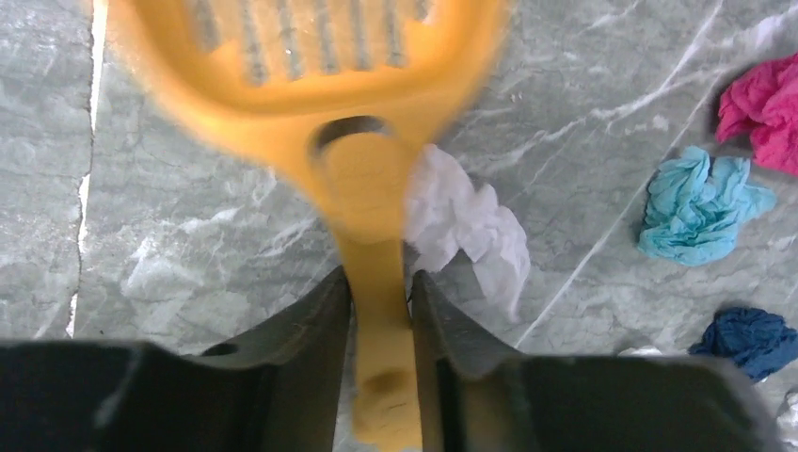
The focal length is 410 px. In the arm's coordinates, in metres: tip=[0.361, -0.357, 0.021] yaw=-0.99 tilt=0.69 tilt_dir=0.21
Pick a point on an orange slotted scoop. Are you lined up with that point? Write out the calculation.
Orange slotted scoop: at (320, 85)
Going straight down, the gripper lands at: (381, 276)
Offset right in the picture ≈ -0.019 m
Offset up in the picture ≈ 0.065 m
Picture right, in the arm's axes = (cos(yaw), sin(yaw)) = (cos(-0.99), sin(-0.99)) = (0.549, -0.836)
Picture up, in the arm's axes = (-sin(yaw), cos(yaw)) = (0.836, 0.549)
Move = offset right * picture right + offset up * picture up = -0.019 * (0.549, -0.836) + 0.065 * (0.836, 0.549) = (0.044, 0.052) m
New position = tip + move = (0.361, -0.357) + (0.044, 0.052) = (0.405, -0.305) m
Length of the move = sqrt(0.044^2 + 0.052^2) = 0.068 m
Lined up (within 0.02 m)? 0.068 >= 0.02, so no
